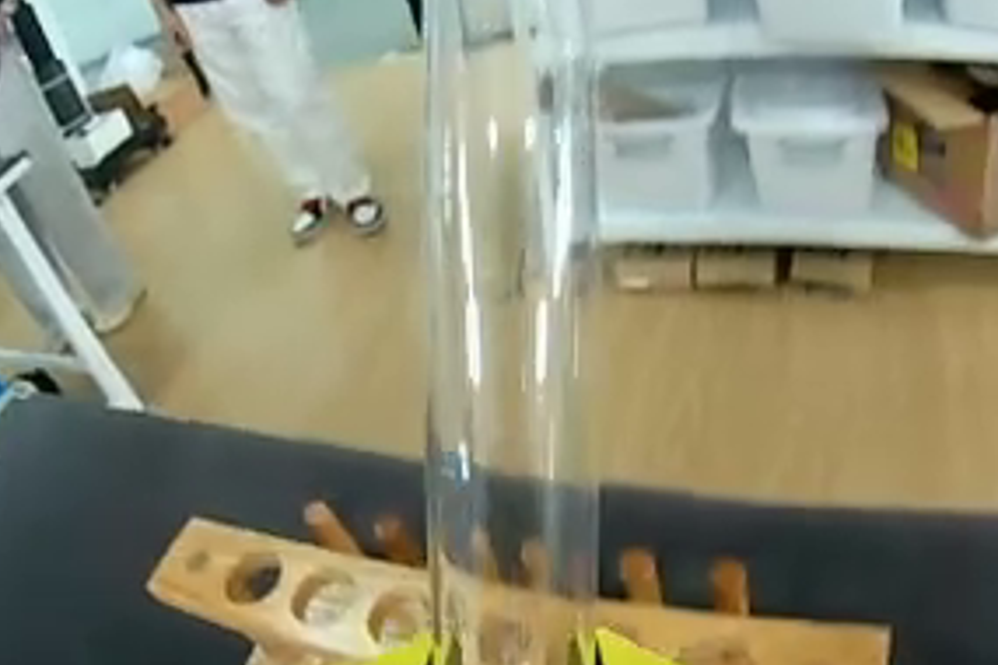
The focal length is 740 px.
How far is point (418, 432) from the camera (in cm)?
153.3
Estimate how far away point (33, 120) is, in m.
1.776
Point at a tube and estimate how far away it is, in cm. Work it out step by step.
Location: (506, 64)
Opposite edges: (428, 456), (590, 456)
Apparent size = 590 - 428 = 162 px
Real size ≈ 2.3 cm
Depth = focal length × real size / apparent size = 740 × 2.3 / 162 = 10.5 cm
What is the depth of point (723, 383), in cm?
139.7
